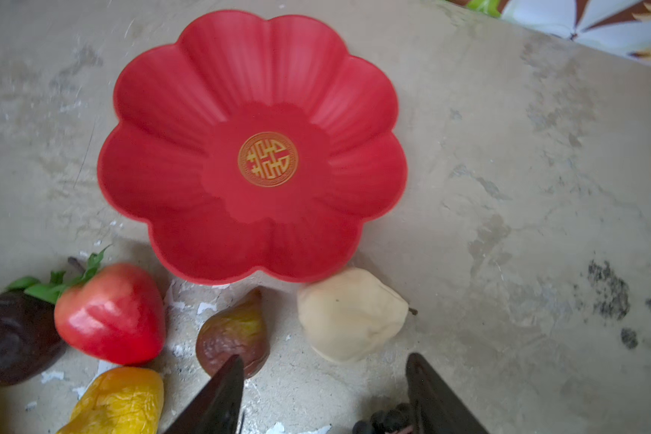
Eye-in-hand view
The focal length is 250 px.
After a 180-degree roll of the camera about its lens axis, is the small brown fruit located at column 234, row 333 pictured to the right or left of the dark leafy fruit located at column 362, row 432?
Right.
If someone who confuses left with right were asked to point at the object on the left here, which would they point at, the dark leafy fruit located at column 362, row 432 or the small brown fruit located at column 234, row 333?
The dark leafy fruit.
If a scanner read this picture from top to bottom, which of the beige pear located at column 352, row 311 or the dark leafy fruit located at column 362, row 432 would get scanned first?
The beige pear.
